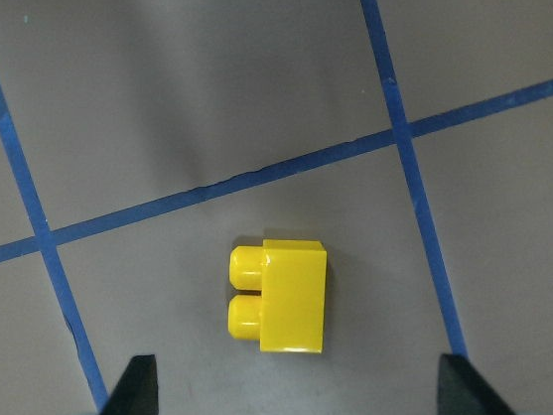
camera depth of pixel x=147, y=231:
29 centimetres
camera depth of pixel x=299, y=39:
28 centimetres
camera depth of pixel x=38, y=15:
27 centimetres
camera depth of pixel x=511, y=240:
30 centimetres
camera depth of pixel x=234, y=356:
30 centimetres
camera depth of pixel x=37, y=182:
28 centimetres
